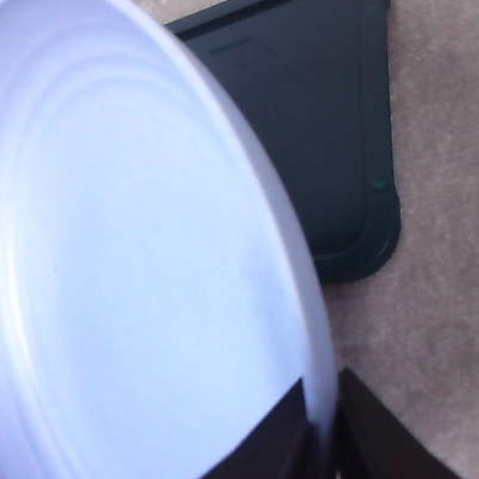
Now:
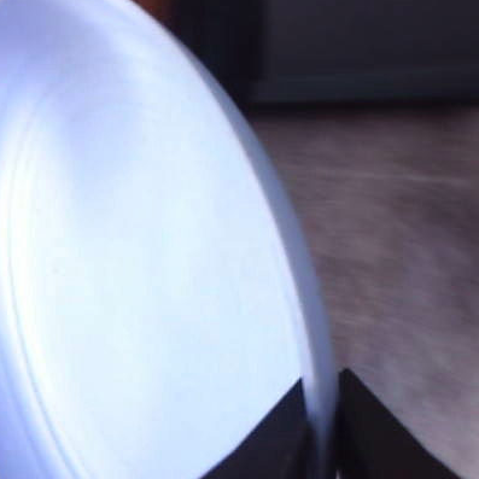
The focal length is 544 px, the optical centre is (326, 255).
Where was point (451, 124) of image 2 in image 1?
hidden
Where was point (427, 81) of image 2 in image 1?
hidden
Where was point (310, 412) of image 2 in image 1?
on the gripper
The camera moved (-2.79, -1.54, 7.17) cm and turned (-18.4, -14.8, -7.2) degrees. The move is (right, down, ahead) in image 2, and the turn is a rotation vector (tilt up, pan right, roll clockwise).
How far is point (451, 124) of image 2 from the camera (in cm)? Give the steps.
In image 1: hidden, so can't triangulate
Estimated depth ≈ 19.1 cm
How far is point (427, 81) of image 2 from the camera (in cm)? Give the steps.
In image 1: hidden, so can't triangulate
Estimated depth ≈ 19.3 cm
